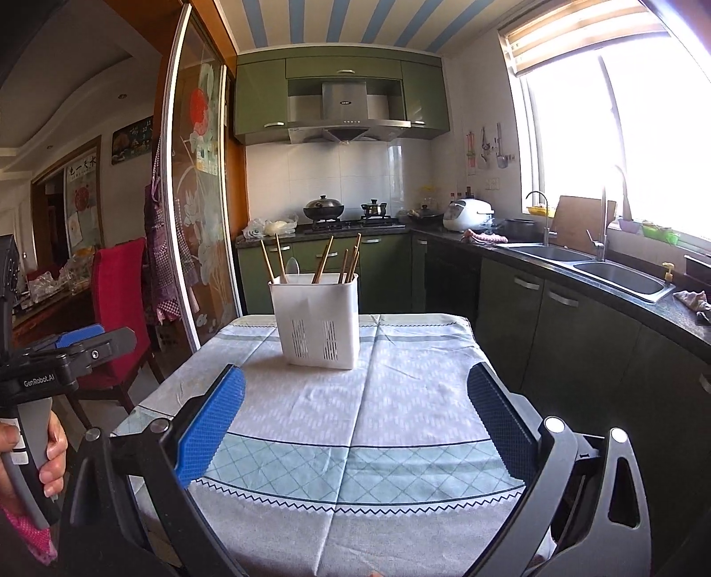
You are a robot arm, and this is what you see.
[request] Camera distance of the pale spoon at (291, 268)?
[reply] Roughly 0.491 m
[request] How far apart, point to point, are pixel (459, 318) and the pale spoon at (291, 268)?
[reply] Roughly 0.409 m
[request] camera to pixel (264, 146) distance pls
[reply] Roughly 2.076 m
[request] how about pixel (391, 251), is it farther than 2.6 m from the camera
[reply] No
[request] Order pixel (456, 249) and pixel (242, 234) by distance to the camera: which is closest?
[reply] Pixel (456, 249)
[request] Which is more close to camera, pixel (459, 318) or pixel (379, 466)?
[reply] Pixel (379, 466)
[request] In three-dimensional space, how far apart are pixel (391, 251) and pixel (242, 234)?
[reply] Roughly 1.175 m
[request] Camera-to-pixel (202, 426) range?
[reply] Roughly 0.074 m
